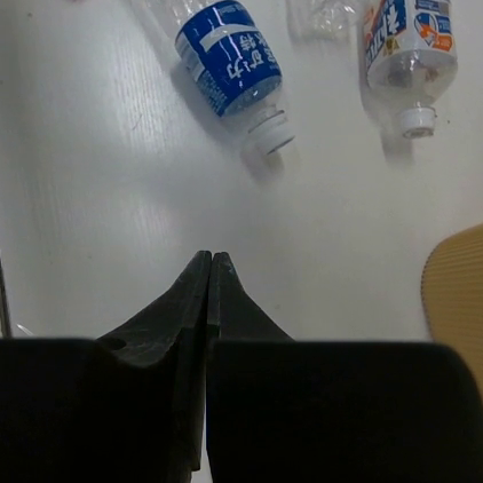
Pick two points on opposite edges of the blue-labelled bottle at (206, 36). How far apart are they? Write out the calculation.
Real size ≈ 6.2 cm
Endpoints: (178, 54), (247, 11)
Apparent size = √((247 − 178)² + (54 − 11)²) = 81 px
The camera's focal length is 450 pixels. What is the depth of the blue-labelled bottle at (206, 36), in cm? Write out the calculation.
Depth = focal length × real size / apparent size = 450 × 6.2 / 81 = 34.4 cm
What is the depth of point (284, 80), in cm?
40.0
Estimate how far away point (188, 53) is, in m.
0.33
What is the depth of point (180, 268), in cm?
34.8
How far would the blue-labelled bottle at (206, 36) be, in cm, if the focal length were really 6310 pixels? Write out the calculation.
Depth = focal length × real size / apparent size = 6310 × 6.2 / 81 = 483.0 cm
